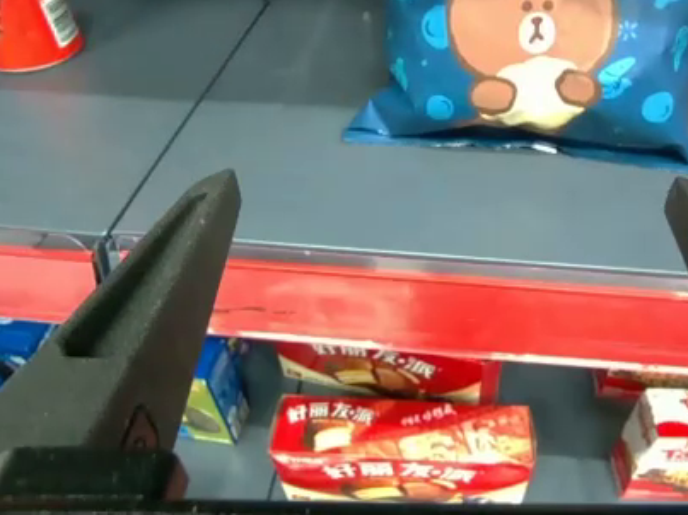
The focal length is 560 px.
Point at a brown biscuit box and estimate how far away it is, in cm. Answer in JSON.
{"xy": [357, 447], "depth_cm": 50.2}
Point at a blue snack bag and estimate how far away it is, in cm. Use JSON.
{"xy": [547, 9], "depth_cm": 27.3}
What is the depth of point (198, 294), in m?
0.10
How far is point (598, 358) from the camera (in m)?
0.28
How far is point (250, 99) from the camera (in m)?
0.37
